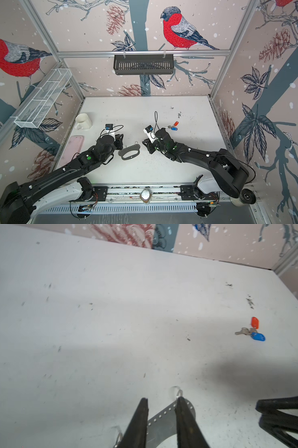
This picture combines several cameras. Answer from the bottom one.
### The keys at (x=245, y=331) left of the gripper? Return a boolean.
false

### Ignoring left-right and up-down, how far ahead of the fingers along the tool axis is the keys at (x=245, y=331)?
around 27.6 cm

